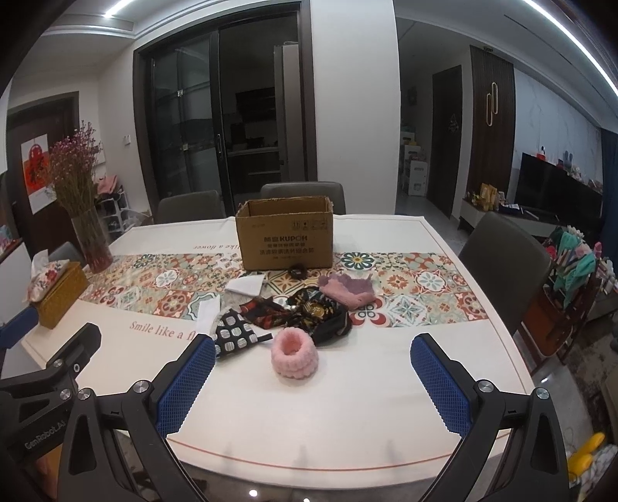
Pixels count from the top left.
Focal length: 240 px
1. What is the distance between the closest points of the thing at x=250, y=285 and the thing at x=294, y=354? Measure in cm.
15.7
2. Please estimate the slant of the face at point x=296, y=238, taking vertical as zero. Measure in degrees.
2
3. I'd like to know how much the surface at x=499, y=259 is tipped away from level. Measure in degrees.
63
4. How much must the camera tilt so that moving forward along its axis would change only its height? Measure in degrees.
61
